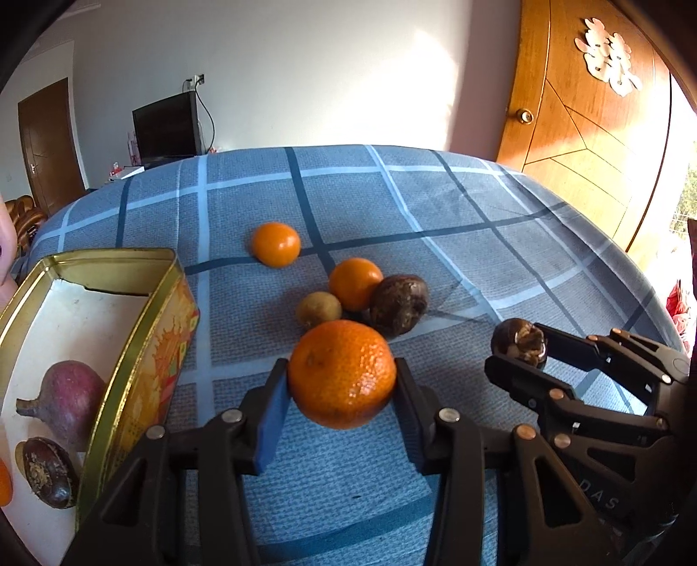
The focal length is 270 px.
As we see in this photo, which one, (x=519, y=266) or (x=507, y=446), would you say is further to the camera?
(x=519, y=266)

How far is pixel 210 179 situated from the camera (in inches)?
9.69

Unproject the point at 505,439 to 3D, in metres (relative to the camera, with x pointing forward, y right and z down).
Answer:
(0.064, 0.052, 0.045)

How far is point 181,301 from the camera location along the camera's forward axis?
0.14 meters

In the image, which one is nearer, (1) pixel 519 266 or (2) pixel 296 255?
(2) pixel 296 255

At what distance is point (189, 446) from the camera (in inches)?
2.46

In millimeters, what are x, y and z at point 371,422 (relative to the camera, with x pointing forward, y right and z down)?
(128, 16, 65)

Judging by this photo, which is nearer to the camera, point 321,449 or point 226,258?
point 321,449

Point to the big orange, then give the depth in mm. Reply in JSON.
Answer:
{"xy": [342, 373], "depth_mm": 93}

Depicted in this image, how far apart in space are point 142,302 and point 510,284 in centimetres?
32.1

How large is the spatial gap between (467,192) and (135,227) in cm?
40.2

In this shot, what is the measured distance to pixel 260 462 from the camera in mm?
64

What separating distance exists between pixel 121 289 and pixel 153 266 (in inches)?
2.28

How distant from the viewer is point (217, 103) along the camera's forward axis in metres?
1.15

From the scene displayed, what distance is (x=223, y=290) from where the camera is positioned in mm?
189

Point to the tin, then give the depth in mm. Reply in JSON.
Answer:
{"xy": [144, 348], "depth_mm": 101}

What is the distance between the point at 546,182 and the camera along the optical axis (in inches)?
29.29

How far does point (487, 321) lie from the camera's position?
18.2 centimetres

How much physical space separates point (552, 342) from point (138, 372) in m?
0.23
